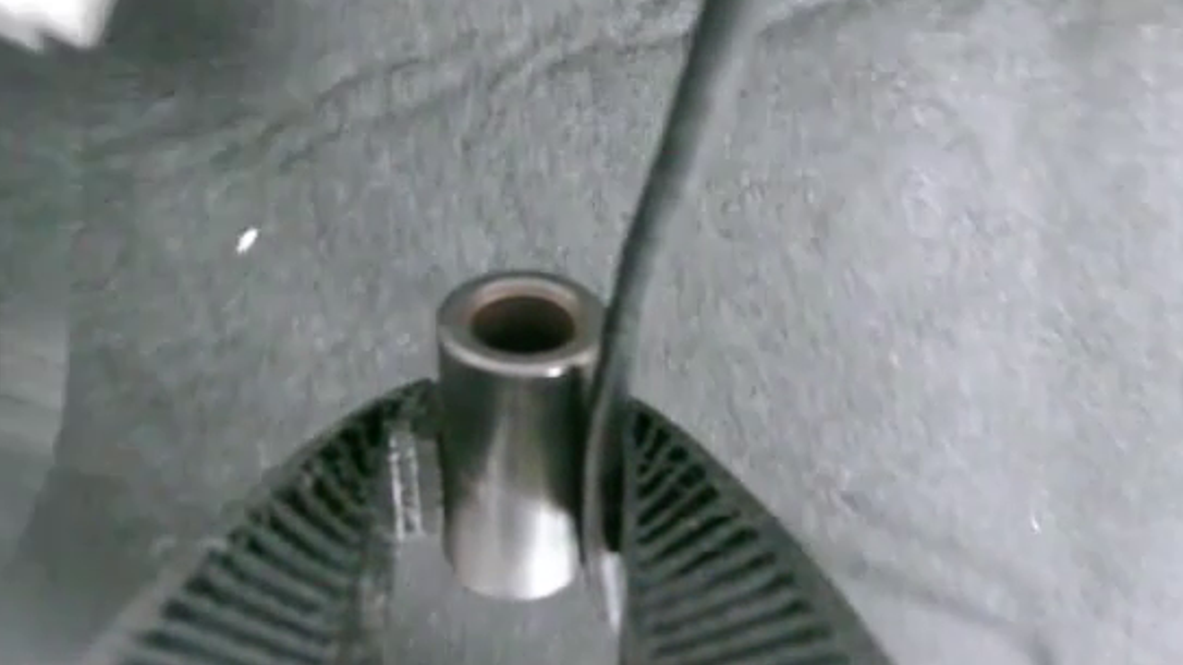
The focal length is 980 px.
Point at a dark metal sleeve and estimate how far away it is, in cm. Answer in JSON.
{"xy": [510, 415], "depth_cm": 10.8}
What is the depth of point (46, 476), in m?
0.23
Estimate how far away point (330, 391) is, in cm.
21.7
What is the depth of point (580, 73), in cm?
18.2
